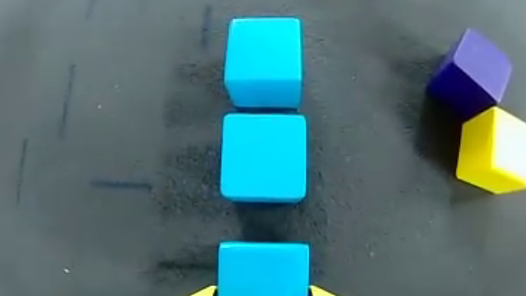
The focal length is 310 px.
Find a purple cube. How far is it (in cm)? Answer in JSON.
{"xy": [469, 80], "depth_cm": 11.0}
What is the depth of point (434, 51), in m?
0.143
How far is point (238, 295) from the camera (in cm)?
9.4
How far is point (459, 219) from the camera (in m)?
0.129
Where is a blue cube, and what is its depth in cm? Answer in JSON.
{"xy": [265, 44], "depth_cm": 11.5}
